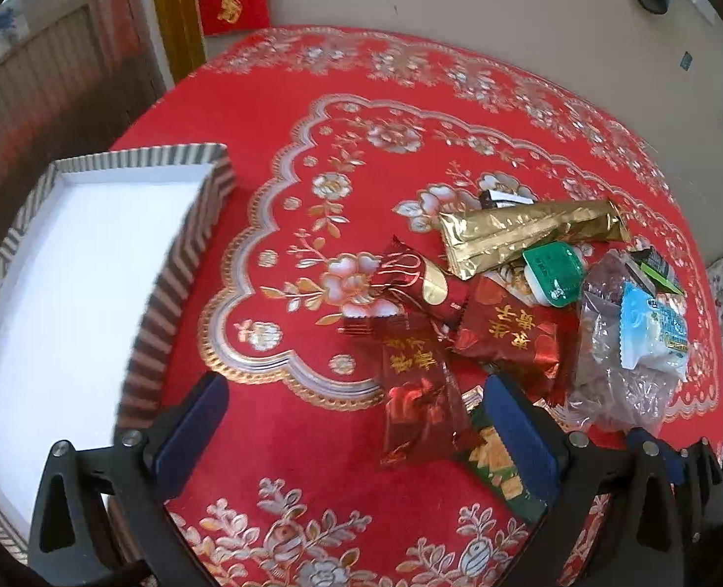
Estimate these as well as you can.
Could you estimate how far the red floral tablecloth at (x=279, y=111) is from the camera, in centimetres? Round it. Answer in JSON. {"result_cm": 24}
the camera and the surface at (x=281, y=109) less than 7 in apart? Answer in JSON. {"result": false}
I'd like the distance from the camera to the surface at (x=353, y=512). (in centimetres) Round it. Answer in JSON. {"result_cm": 12}
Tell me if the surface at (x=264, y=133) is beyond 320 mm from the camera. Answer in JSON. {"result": false}
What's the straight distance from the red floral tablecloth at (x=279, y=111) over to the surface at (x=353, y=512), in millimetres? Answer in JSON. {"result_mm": 314}
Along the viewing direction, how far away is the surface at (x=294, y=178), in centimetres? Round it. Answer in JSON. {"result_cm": 20}
